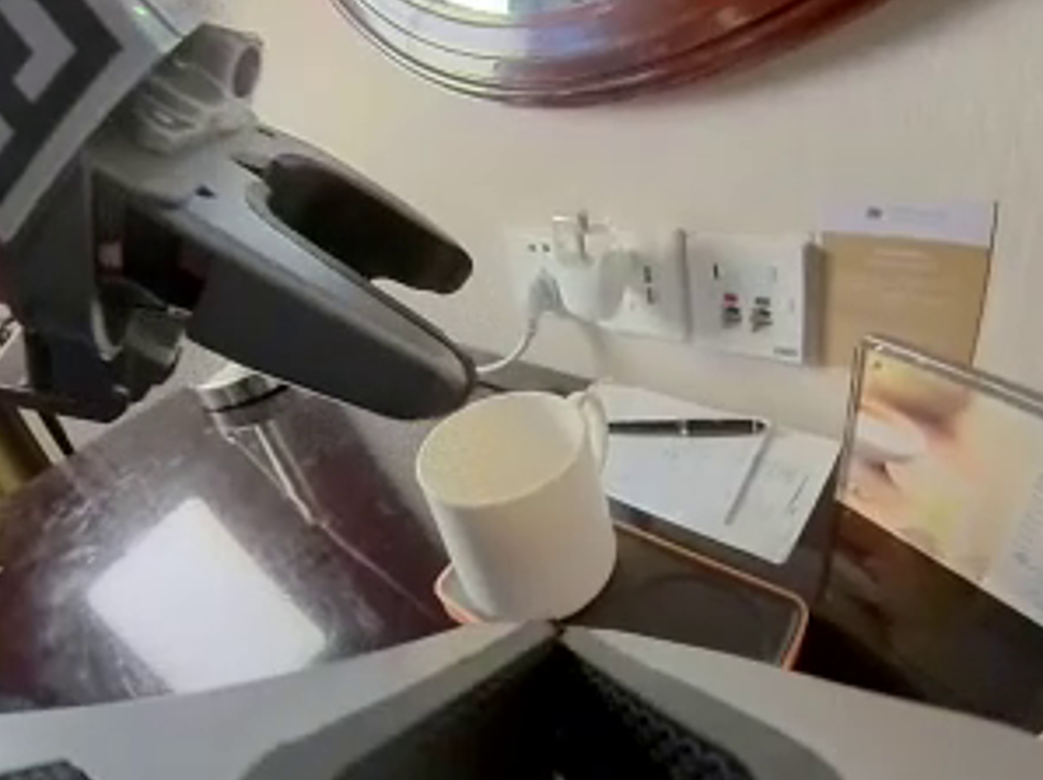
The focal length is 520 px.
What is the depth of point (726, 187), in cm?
33.3
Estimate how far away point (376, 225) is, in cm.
21.1
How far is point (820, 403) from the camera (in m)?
0.350
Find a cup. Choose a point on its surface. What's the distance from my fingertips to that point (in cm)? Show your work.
Where the fingertips would meet: at (532, 598), depth ≈ 10.7 cm
Cup: at (530, 445), depth ≈ 24.5 cm
Forward = object depth - fingertip depth = 24.5 - 10.7 = 13.8 cm
Right of the fingertips ≈ -0.9 cm
Down from the fingertips ≈ -0.8 cm
Straight-line distance = √(forward² + right² + down²) = √(13.8² + (-0.9)² + (-0.8)²) = 13.9 cm
